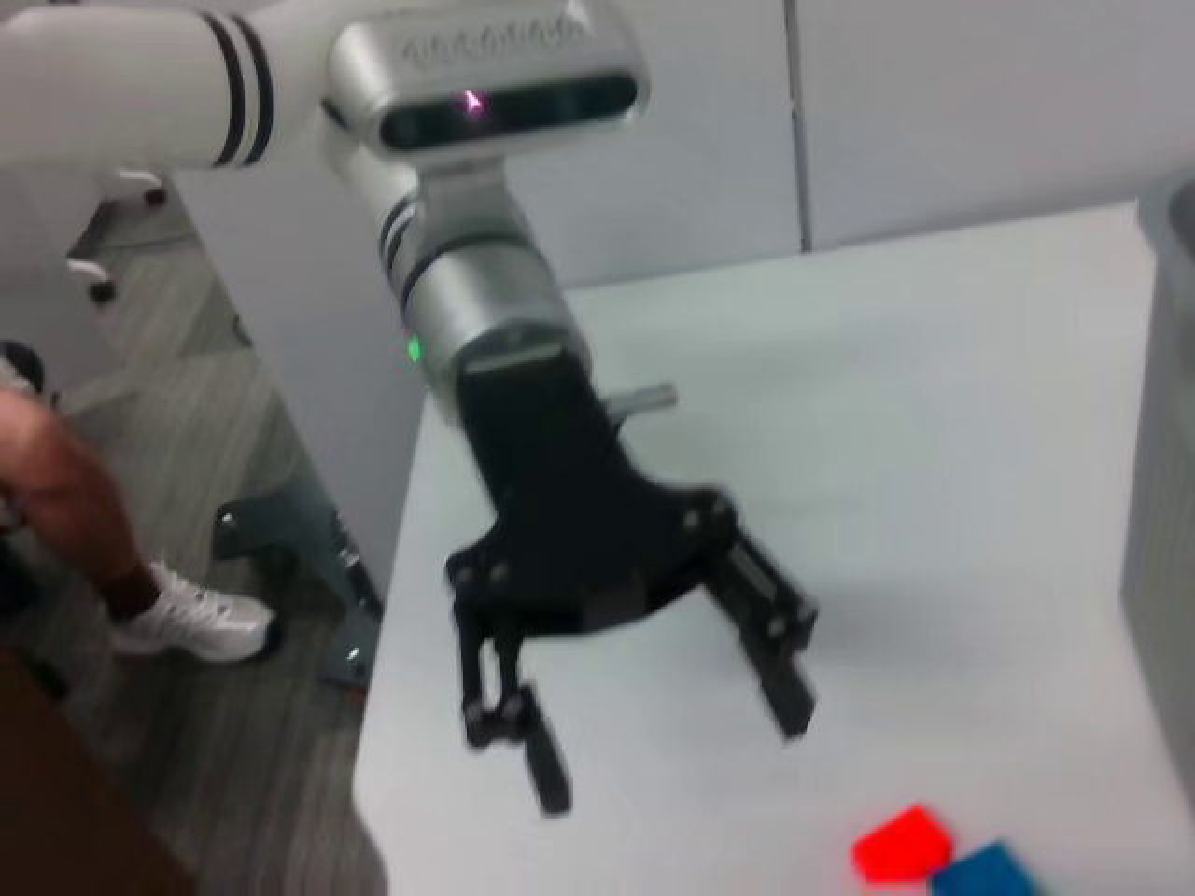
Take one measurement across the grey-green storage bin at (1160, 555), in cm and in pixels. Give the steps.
Actual size ≈ 20.1 cm
Edge pixels: (1158, 187), (1158, 715)
Size in the image = 715 - 187 = 528 px
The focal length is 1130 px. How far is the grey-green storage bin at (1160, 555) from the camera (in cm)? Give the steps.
Depth = focal length × actual size / size in the image = 1130 × 20.1 / 528 = 43.0 cm
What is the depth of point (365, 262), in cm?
75.6
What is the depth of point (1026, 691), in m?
0.469
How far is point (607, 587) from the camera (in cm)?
33.4
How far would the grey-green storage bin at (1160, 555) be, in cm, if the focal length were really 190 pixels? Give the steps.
Depth = focal length × actual size / size in the image = 190 × 20.1 / 528 = 7.2 cm
